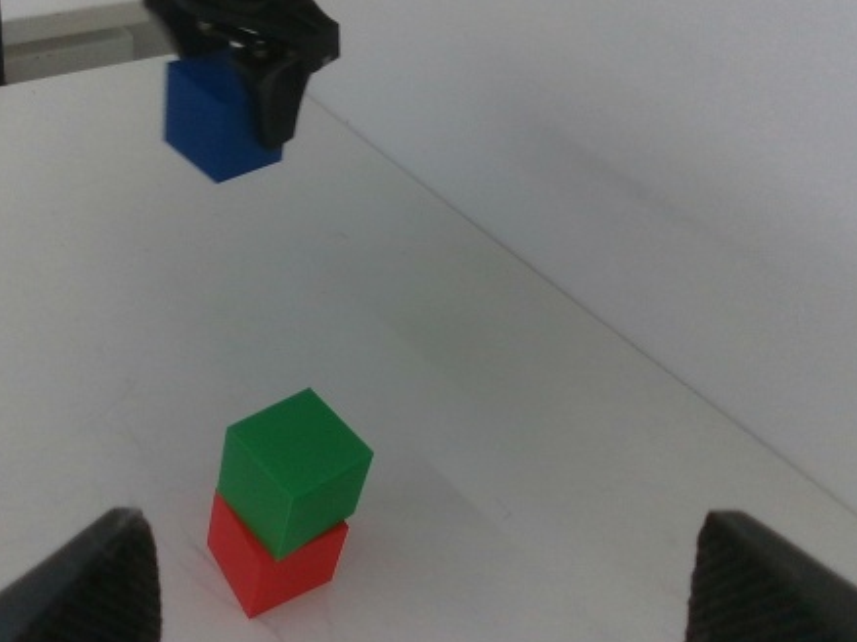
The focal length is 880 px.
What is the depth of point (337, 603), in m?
0.477
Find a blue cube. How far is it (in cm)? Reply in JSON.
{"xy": [212, 136], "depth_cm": 43.9}
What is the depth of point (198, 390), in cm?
55.5
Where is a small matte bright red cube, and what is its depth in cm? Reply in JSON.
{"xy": [269, 580], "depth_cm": 44.5}
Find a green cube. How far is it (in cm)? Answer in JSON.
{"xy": [294, 453], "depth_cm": 40.6}
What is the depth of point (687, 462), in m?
0.611
